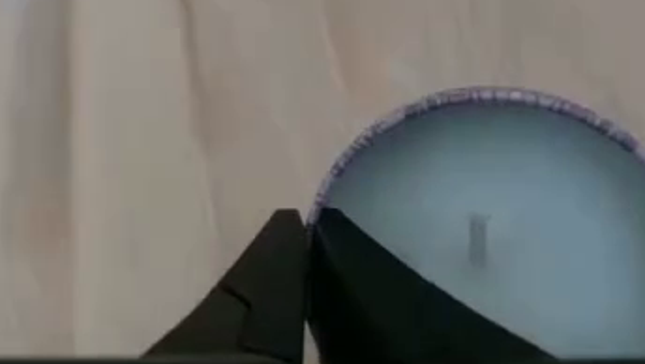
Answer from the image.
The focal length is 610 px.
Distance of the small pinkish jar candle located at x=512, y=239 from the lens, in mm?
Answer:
116 mm or so.
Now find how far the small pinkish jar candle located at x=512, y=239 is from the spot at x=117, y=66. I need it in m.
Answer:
approx 0.151 m
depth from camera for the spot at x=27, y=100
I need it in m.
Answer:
That's 0.209 m.
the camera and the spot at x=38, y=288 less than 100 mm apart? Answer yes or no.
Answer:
No
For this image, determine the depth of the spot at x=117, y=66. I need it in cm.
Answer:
Looks like 20.8 cm.
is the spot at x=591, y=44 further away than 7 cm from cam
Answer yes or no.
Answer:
Yes
